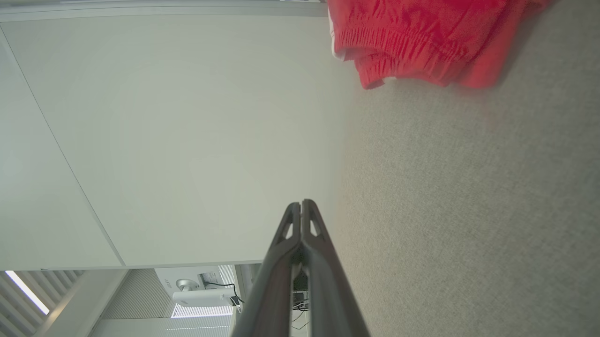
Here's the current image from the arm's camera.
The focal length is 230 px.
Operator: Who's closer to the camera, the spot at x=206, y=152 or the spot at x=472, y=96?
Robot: The spot at x=472, y=96
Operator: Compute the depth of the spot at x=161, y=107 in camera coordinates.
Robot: Approximately 71.1 centimetres
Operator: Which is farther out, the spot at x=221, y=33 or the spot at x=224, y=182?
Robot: The spot at x=224, y=182
